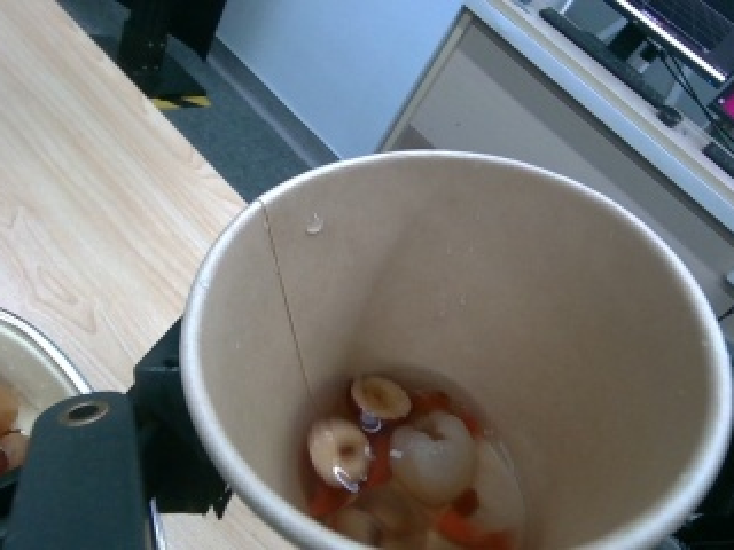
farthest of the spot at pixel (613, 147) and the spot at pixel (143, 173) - the spot at pixel (613, 147)
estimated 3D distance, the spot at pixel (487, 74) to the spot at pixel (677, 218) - 0.61 meters
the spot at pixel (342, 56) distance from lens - 1.52 meters
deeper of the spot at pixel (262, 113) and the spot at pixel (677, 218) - the spot at pixel (262, 113)
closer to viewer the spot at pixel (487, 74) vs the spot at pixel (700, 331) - the spot at pixel (700, 331)
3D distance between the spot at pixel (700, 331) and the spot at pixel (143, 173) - 0.46 meters
